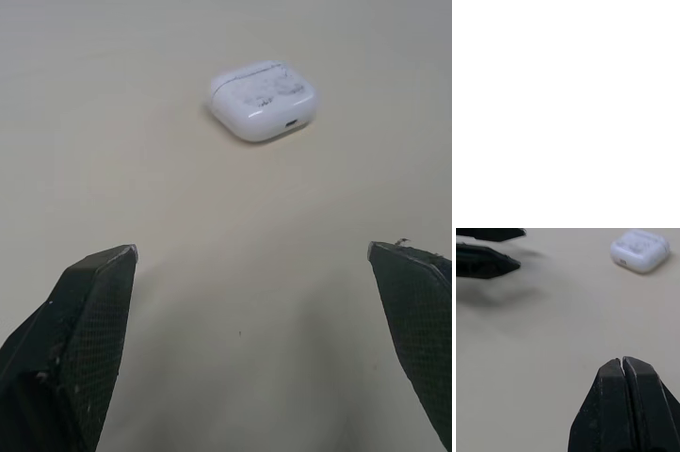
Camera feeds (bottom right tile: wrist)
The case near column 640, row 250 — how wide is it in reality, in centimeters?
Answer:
5.5 cm
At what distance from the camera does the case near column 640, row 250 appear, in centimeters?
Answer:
25.3 cm
